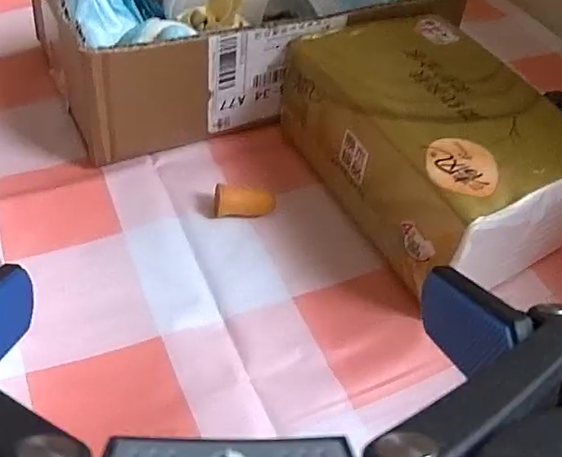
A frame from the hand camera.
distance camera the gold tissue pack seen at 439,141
Approx. 23.6 cm.
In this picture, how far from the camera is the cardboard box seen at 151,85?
Approx. 26.6 cm.
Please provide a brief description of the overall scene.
A small orange cylindrical object with a rounded end lies on a checked cloth in shades of coral, pink and white. Behind it stands an open brown cardboard box containing assorted items, and to the right is a gold and white box with dark writing. Parts of a gripper are visible along the lower edge.
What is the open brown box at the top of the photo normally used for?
Storing or shipping items
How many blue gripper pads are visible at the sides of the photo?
There are two blue gripper pads visible.
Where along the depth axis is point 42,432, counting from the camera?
Approx. 6.7 cm.
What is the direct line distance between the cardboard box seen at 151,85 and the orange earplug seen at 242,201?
Approx. 6.6 cm.
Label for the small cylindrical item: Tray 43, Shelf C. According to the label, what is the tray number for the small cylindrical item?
Tray 43
